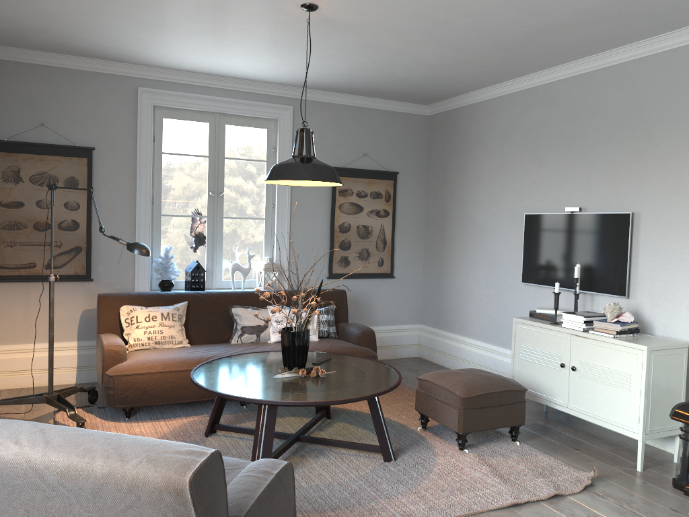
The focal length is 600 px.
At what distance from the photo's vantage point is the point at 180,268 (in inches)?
216

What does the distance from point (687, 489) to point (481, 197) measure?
311 cm

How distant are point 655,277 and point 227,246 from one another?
11.9ft

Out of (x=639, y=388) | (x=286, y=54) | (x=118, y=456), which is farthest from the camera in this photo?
(x=286, y=54)

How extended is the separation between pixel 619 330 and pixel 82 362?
4.22 m

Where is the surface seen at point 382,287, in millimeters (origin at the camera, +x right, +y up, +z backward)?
(407, -348, -6388)

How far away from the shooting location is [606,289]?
436 centimetres

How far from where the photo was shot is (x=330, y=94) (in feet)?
19.5

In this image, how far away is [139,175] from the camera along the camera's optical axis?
17.1 ft

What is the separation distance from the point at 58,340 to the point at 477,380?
3.48 meters

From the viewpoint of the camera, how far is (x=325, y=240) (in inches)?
239

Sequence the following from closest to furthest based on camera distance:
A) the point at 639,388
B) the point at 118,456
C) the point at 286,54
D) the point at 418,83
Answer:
the point at 118,456 → the point at 639,388 → the point at 286,54 → the point at 418,83

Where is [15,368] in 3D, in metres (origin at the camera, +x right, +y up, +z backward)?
(-2.69, -0.93, -4.87)

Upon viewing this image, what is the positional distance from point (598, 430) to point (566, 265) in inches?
49.2

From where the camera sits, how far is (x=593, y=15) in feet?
11.9

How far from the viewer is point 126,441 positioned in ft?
5.39

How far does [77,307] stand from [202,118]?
6.59ft

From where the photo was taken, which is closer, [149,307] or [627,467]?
[627,467]

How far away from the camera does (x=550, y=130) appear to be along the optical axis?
4928 mm

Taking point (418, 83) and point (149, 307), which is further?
point (418, 83)

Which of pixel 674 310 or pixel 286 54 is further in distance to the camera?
pixel 286 54

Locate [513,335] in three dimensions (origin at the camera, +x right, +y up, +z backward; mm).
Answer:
(1286, -617, -4552)

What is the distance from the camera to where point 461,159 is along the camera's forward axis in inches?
236
